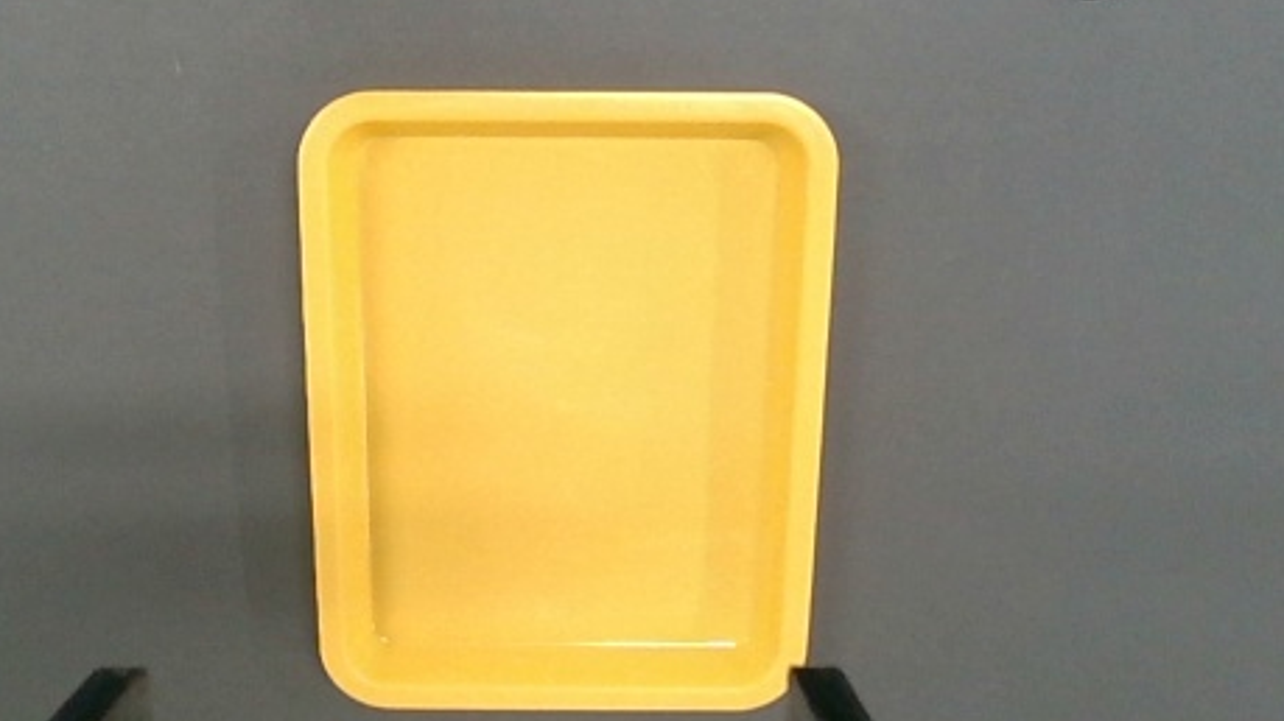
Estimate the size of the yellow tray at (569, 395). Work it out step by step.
Actual size ≈ 33.8 cm
Opposite edges: (567, 93), (567, 711)
Size in the image = 711 - 93 = 618 px
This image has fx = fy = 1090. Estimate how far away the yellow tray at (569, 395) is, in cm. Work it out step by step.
Depth = focal length · actual size / size in the image = 1090 · 33.8 / 618 = 59.6 cm
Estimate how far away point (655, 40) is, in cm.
54.5
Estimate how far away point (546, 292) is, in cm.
57.1
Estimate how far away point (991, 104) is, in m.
0.549
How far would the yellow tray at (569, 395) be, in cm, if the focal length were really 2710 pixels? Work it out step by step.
Depth = focal length · actual size / size in the image = 2710 · 33.8 / 618 = 148.2 cm
